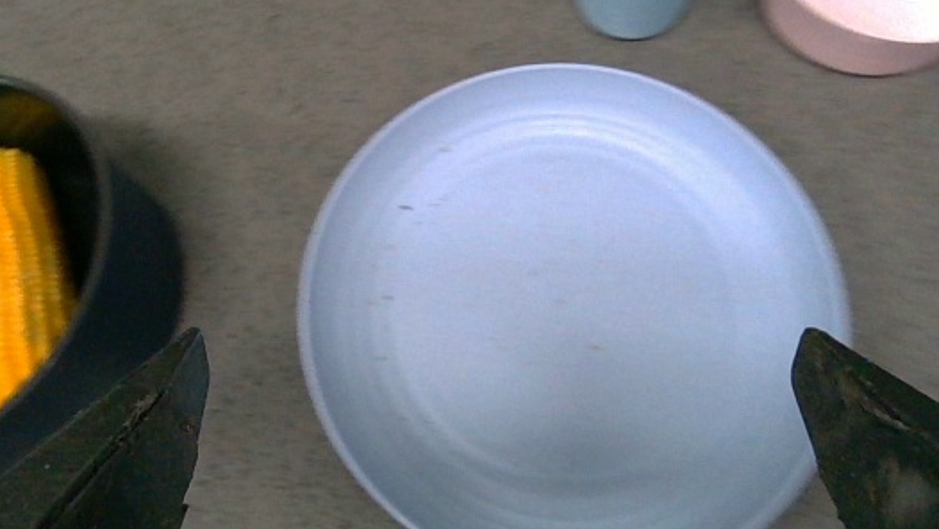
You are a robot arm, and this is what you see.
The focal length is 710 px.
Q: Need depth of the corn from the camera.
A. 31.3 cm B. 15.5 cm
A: A.
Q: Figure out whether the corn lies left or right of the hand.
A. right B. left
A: B.
